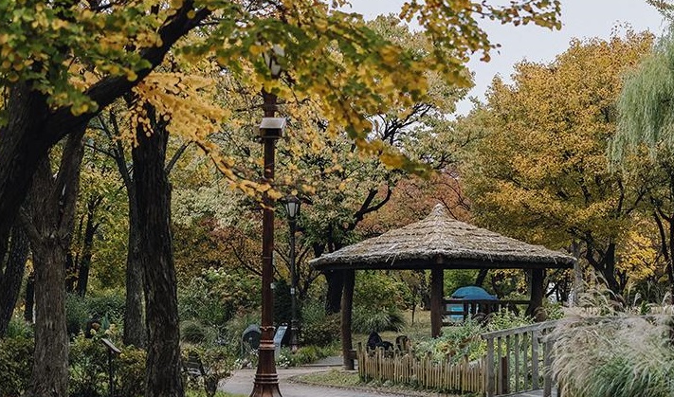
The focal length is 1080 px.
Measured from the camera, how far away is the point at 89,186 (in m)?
31.2

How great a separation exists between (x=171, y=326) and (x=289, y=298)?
2545 centimetres

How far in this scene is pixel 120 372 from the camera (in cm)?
1494

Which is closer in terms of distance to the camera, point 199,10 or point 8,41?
point 8,41

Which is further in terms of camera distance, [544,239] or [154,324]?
[544,239]

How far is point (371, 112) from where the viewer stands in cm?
772

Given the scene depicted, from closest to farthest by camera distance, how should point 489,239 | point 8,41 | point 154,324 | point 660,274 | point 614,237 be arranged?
1. point 8,41
2. point 154,324
3. point 489,239
4. point 614,237
5. point 660,274

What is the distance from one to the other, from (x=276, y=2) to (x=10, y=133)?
3209mm

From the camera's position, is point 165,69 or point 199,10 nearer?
point 199,10

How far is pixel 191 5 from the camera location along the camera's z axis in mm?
8088

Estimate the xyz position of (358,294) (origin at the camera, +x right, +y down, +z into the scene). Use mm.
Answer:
(786, 3437, 38916)

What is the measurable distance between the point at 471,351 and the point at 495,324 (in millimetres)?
1416

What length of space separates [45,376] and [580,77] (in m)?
24.1

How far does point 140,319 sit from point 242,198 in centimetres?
1153

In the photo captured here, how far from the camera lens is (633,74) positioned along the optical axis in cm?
2467

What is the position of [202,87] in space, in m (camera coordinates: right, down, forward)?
(-1.42, -1.17, 11.65)

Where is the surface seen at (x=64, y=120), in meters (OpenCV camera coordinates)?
(-2.12, -0.61, 8.67)

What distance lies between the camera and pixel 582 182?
33.5 meters

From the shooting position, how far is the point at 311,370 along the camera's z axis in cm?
2962

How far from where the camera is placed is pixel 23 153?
8.71m

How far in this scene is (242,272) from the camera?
41960mm

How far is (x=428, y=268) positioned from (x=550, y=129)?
10.5m

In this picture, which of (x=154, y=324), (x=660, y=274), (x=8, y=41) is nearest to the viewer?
(x=8, y=41)
